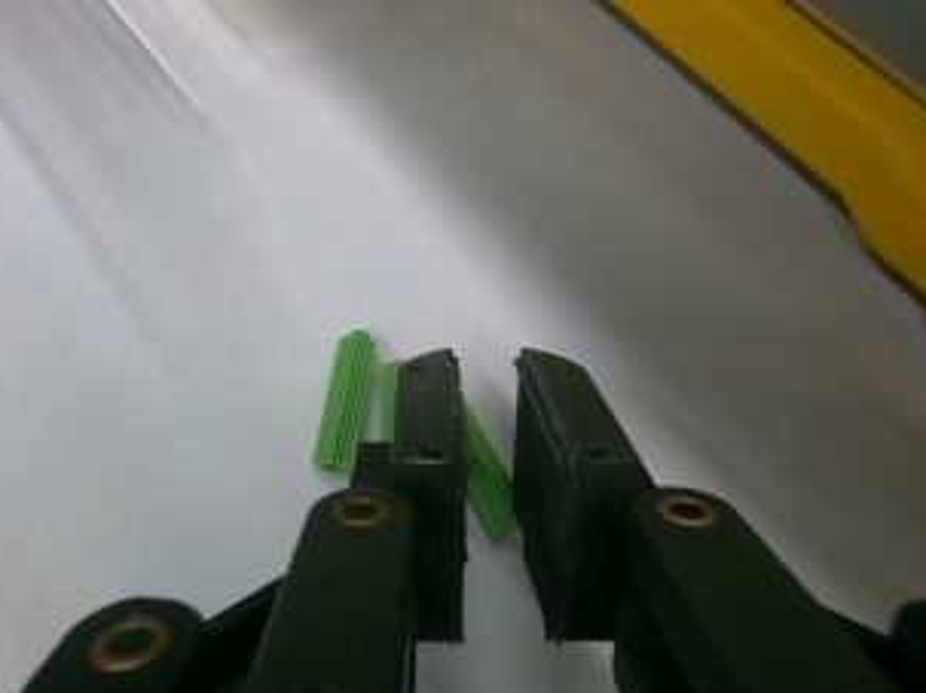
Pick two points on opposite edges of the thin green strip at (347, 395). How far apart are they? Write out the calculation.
Physical size ~ 2.5 cm
Endpoints: (331, 470), (362, 329)
Size in the image = sqrt((362 - 331)**2 + (470 - 329)**2) = 144 px
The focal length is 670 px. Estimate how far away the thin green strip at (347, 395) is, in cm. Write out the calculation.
Depth = focal length * physical size / size in the image = 670 * 2.5 / 144 = 11.6 cm
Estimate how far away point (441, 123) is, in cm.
14.1
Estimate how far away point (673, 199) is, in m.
0.133
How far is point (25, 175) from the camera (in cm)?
13.6
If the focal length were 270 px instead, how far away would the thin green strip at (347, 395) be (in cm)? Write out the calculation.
Depth = focal length * physical size / size in the image = 270 * 2.5 / 144 = 4.7 cm
